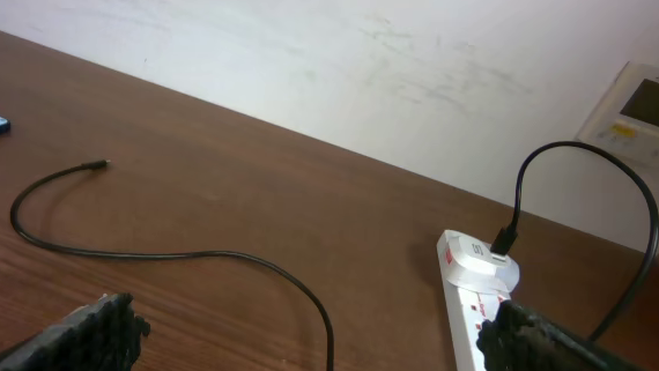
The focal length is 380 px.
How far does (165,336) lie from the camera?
25.8 centimetres

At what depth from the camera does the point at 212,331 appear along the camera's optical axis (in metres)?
0.274

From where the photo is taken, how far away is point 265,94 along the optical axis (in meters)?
0.606

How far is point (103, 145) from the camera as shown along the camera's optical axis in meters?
0.425

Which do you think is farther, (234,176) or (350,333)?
(234,176)

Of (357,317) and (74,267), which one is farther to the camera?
(357,317)

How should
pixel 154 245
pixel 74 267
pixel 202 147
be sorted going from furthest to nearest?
pixel 202 147 > pixel 154 245 > pixel 74 267

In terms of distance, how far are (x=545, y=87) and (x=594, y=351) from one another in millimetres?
579

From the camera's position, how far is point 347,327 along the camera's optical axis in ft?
1.041

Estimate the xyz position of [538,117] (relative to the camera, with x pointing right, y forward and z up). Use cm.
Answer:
(31.5, 57.3, 10.3)

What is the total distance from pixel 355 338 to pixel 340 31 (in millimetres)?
423

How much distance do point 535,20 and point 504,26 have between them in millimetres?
40

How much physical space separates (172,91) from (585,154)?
0.670m

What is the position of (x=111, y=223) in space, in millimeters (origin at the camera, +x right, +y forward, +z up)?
(-195, 329, -34)

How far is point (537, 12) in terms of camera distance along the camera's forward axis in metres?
0.506

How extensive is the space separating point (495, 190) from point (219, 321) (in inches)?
20.33

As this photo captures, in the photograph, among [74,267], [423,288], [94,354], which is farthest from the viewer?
[423,288]

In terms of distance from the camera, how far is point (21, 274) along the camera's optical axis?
261 millimetres

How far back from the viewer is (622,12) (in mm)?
496

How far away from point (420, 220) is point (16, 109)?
1.708ft

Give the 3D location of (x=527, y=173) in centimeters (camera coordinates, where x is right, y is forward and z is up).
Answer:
(32.3, 62.0, 1.9)

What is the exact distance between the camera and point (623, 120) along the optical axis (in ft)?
1.799

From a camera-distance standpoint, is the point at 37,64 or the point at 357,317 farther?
the point at 37,64
